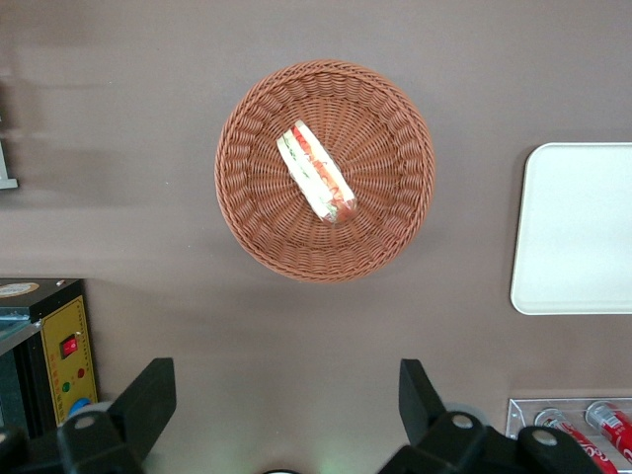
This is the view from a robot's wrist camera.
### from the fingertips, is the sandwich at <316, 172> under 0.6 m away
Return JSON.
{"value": true}

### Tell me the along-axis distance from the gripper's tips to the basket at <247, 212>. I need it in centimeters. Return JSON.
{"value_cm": 39.3}

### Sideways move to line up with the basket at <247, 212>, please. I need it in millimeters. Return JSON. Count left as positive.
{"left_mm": 87}

